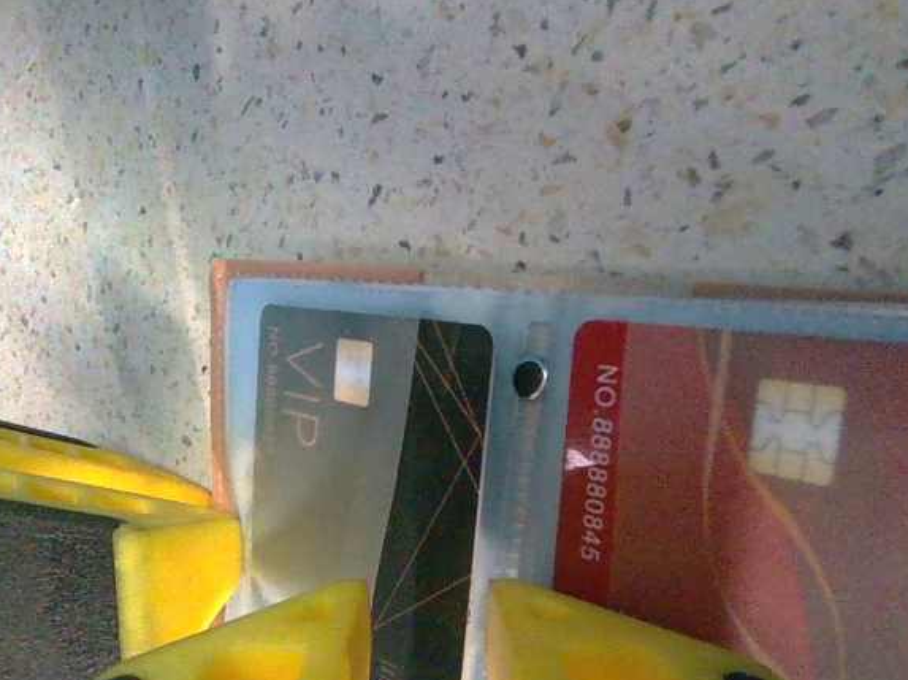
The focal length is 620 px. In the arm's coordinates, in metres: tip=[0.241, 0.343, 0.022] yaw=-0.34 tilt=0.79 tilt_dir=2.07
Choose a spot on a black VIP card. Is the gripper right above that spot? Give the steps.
Black VIP card: pixel (422, 588)
Where the gripper would land: (442, 604)
Gap right in the picture ≈ -0.004 m
Gap up in the picture ≈ 0.002 m
Picture right, in the arm's axes = (cos(yaw), sin(yaw)) = (cos(-0.34), sin(-0.34)) = (0.943, -0.333)
Picture up, in the arm's axes = (-sin(yaw), cos(yaw)) = (0.333, 0.943)
Move = gap right × picture right + gap up × picture up = -0.004 × (0.943, -0.333) + 0.002 × (0.333, 0.943) = (-0.003, 0.003) m
Target = tip + move = (0.241, 0.343) + (-0.003, 0.003) = (0.238, 0.346) m
Length of the move = √((-0.003)² + 0.003²) = 0.004 m
Lined up (within 0.02 m)? 0.004 < 0.02, so yes
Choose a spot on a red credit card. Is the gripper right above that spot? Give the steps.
Red credit card: pixel (742, 501)
Where the gripper would land: (442, 604)
Gap right in the picture ≈ 0.042 m
Gap up in the picture ≈ 0.019 m
Picture right, in the arm's axes = (cos(yaw), sin(yaw)) = (cos(-0.34), sin(-0.34)) = (0.943, -0.333)
Picture up, in the arm's axes = (-sin(yaw), cos(yaw)) = (0.333, 0.943)
Move = gap right × picture right + gap up × picture up = 0.042 × (0.943, -0.333) + 0.019 × (0.333, 0.943) = (0.046, 0.004) m
Target = tip + move = (0.241, 0.343) + (0.046, 0.004) = (0.287, 0.347) m
Length of the move = √(0.046² + 0.004²) = 0.046 m
Lined up (within 0.02 m)? 0.046 ≥ 0.02, so no
